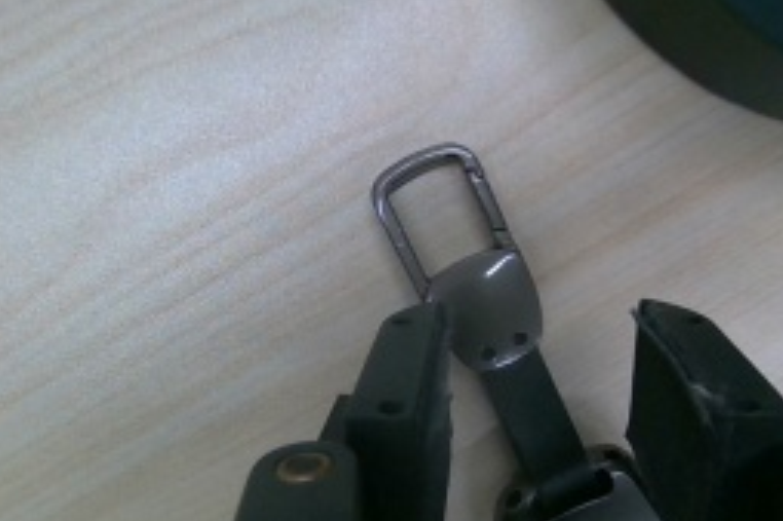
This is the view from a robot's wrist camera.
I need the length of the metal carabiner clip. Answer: Roughly 43 millimeters.
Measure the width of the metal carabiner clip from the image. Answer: Roughly 21 millimeters.
